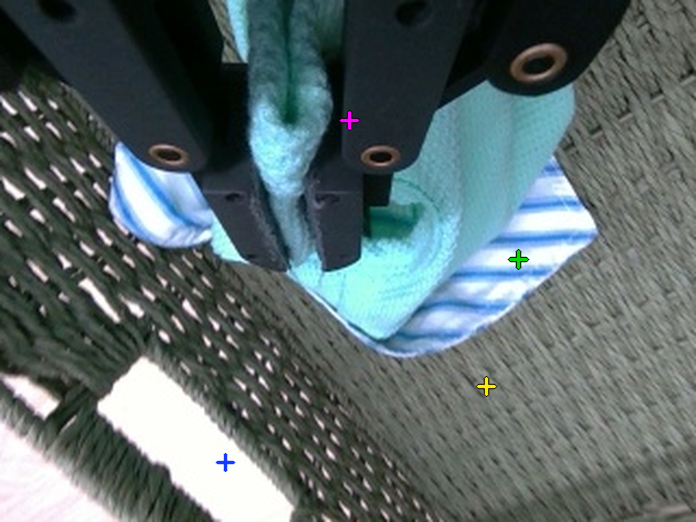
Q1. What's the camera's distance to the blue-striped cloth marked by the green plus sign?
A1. 19.1 centimeters

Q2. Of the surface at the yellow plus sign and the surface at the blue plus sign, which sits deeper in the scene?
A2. The surface at the blue plus sign

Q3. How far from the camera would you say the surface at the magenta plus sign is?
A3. 6.5 centimeters

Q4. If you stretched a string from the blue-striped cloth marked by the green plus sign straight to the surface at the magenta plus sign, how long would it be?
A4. 14.5 centimeters

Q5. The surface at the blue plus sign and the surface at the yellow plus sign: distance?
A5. 16.3 centimeters

